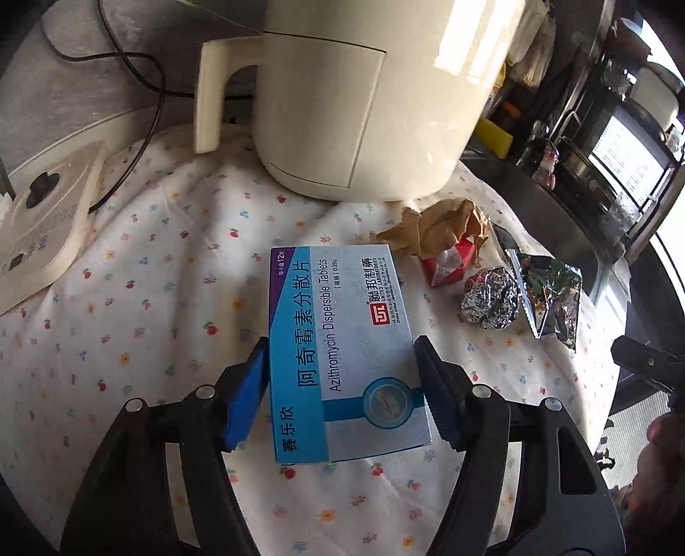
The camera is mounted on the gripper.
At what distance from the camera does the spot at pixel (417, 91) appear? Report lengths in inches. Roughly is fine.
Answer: 6 in.
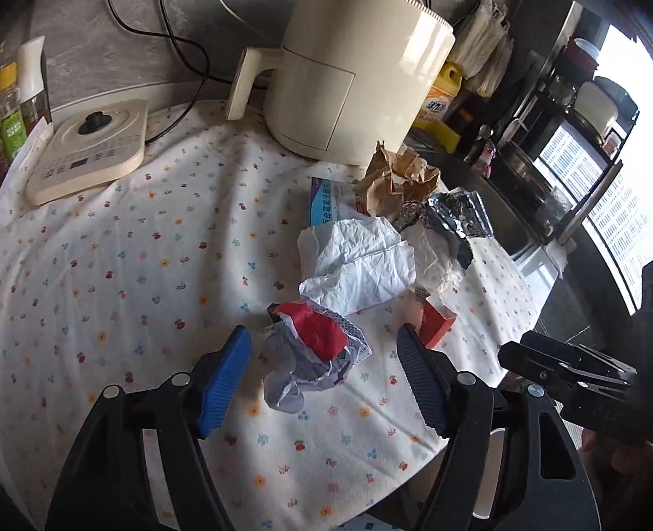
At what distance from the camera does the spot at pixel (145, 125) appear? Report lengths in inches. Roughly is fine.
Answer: 10 in.
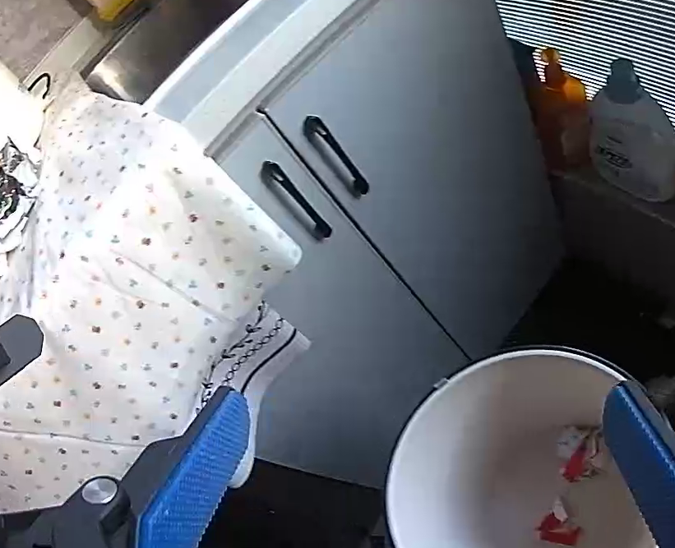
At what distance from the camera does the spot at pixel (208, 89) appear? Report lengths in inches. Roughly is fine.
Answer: 16 in.
